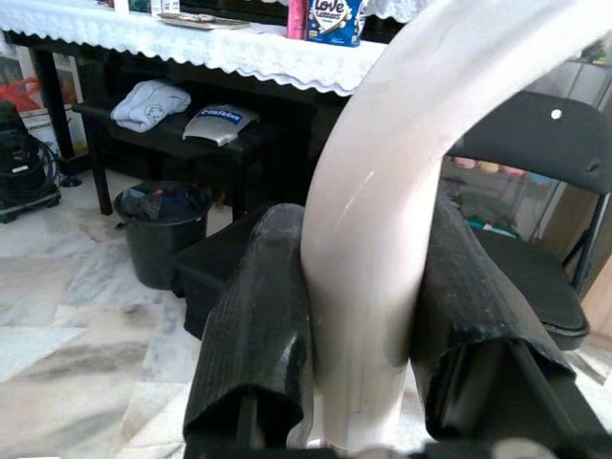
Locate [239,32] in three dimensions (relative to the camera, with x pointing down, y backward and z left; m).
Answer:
(-0.521, -1.049, 0.189)

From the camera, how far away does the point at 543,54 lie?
7.4cm

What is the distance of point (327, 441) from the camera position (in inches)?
3.19

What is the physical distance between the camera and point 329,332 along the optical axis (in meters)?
0.069

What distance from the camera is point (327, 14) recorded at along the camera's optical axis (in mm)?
1012

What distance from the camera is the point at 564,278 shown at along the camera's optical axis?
0.858 meters

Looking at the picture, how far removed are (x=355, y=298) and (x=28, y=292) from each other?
1340 mm

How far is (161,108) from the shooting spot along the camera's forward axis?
119.4cm

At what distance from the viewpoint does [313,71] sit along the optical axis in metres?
1.008

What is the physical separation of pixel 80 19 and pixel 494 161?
129.0 centimetres

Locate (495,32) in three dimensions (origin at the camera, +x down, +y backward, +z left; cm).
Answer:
(-3.6, -7.3, -3.6)

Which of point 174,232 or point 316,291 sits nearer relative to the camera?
point 316,291

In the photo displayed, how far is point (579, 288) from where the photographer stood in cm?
84.8

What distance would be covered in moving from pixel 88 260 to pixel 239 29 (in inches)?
34.39

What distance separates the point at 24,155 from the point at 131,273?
60.2cm

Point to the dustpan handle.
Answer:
(382, 211)
